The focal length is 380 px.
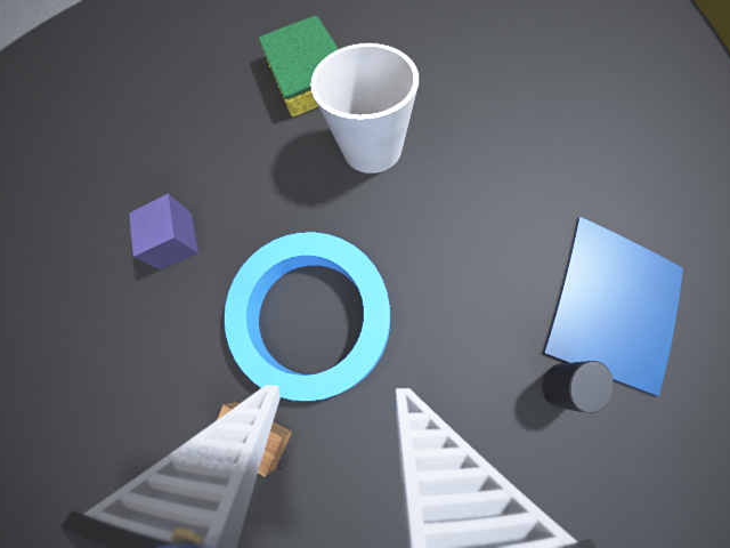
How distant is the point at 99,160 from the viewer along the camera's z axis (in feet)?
1.026

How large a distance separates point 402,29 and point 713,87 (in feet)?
1.277

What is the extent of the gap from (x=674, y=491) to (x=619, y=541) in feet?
0.200

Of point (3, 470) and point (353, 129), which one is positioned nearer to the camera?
point (353, 129)

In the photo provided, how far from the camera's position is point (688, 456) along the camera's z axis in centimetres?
20.3

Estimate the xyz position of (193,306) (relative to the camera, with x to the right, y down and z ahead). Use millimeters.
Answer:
(-128, 24, 265)

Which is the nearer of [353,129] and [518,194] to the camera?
[353,129]

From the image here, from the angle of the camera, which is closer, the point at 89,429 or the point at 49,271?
the point at 89,429

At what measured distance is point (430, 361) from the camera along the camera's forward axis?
0.243 meters

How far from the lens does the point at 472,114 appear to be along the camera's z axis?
28.8 centimetres

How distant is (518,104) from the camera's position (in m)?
0.288

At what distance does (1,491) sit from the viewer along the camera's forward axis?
0.233 meters

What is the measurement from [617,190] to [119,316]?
42.4 cm

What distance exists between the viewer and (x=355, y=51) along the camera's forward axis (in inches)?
8.63

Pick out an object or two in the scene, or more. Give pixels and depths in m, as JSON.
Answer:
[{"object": "sponge", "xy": [297, 59], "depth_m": 0.280}, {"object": "cup", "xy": [364, 93], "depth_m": 0.255}, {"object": "cube", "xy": [162, 233], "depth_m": 0.242}, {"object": "cylinder", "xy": [578, 386], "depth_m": 0.188}, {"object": "tile", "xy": [616, 307], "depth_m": 0.236}]

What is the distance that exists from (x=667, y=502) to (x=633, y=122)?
0.335 metres

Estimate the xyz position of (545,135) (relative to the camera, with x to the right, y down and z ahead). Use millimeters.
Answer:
(150, -115, 279)

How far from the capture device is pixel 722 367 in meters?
0.216
